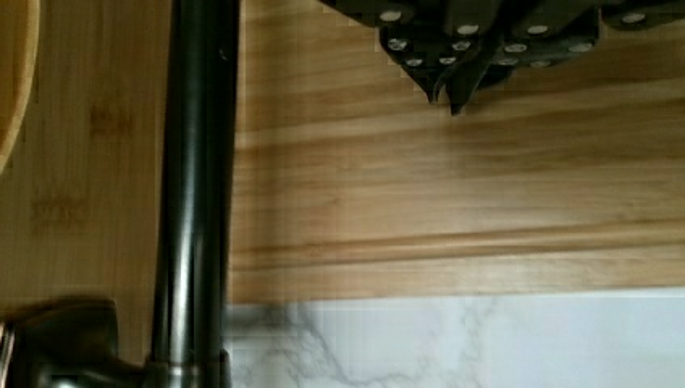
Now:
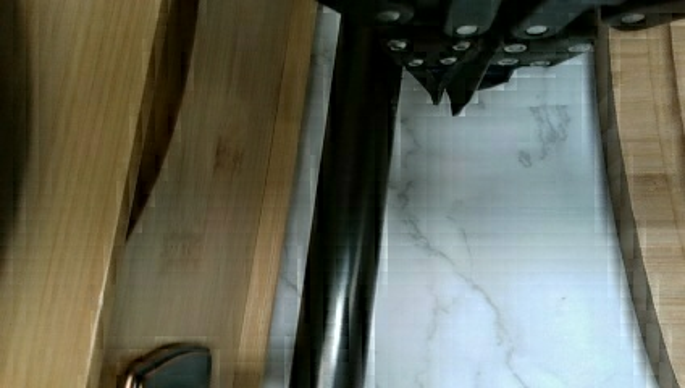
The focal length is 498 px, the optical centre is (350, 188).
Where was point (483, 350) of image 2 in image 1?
out of view
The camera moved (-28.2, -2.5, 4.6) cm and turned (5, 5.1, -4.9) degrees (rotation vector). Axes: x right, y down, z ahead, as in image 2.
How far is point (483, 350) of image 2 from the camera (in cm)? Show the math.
In image 1: out of view, so can't triangulate
Depth ≈ 20.6 cm
